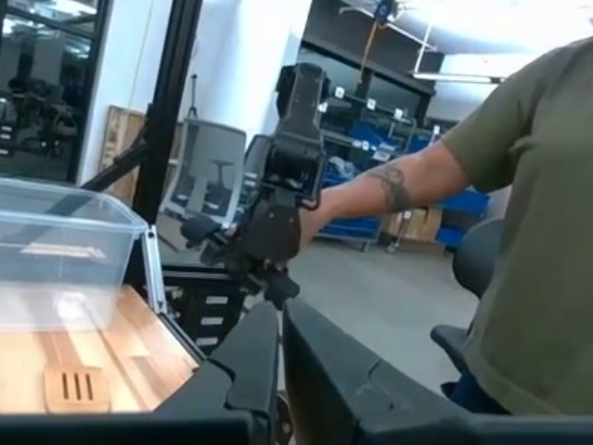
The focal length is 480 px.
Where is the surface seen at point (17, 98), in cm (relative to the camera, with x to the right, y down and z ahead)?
(-143.3, -63.7, 233.5)

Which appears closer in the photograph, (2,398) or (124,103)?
(2,398)

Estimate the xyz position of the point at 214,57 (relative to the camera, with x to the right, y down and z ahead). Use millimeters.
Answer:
(-768, -1533, 4471)

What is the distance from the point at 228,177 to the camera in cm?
326.5

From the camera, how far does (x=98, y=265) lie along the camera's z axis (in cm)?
57.0

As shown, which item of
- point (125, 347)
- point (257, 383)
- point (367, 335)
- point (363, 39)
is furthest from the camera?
point (363, 39)

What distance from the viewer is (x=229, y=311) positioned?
0.919m

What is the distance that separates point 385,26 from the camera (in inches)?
212.66

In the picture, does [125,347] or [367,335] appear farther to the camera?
[367,335]

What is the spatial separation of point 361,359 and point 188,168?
335.4 centimetres

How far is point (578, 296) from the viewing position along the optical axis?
21.41 inches

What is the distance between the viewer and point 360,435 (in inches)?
2.32

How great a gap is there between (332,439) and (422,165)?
669mm

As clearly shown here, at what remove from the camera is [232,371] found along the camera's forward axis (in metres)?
0.070

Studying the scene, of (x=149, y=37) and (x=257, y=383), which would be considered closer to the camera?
(x=257, y=383)

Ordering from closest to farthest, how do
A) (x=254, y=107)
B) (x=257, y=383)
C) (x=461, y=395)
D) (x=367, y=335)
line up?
(x=257, y=383), (x=461, y=395), (x=367, y=335), (x=254, y=107)

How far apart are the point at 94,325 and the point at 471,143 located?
56.0cm

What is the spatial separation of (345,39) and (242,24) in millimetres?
1428

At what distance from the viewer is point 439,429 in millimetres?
43

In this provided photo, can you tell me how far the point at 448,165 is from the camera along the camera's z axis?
700 millimetres

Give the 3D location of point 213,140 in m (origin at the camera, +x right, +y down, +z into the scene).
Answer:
(-0.570, -0.554, 3.251)

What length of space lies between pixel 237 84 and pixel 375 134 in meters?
1.760

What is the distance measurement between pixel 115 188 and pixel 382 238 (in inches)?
198.36
